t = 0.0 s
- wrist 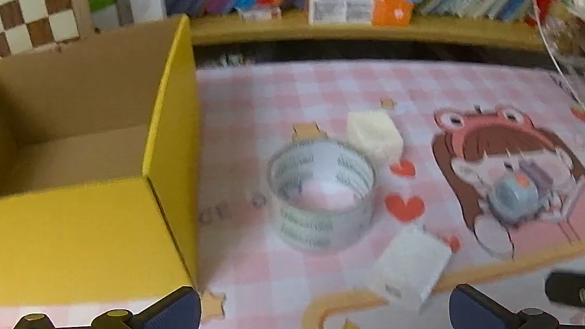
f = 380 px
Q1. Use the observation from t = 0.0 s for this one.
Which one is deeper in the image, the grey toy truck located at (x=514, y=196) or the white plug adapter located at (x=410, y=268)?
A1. grey toy truck

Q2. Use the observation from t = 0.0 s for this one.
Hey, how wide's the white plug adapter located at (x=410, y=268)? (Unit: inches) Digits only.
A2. 1.7

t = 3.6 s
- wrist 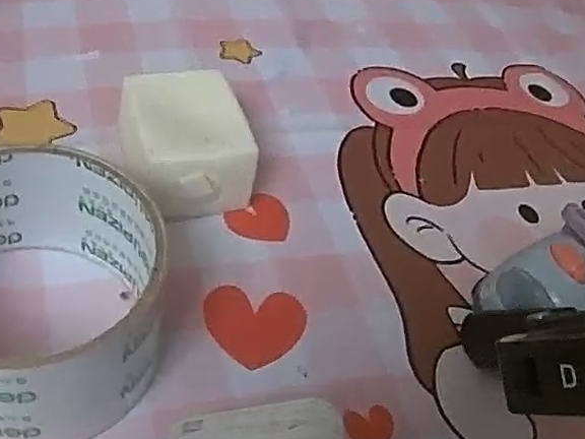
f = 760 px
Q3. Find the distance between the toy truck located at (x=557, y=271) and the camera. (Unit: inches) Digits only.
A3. 9.0

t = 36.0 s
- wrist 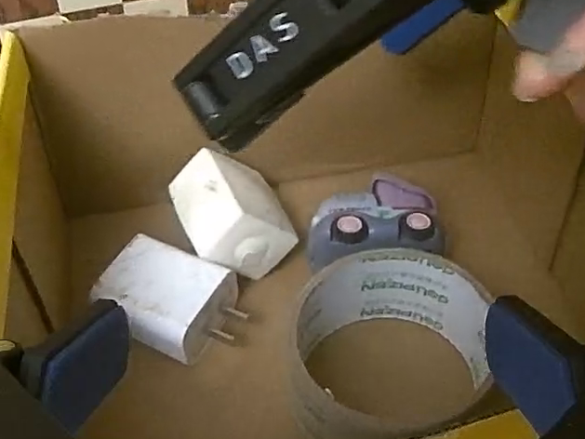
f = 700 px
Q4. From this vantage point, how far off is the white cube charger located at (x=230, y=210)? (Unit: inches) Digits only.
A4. 11.7

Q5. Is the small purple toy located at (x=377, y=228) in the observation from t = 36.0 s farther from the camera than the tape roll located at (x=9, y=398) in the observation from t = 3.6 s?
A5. Yes

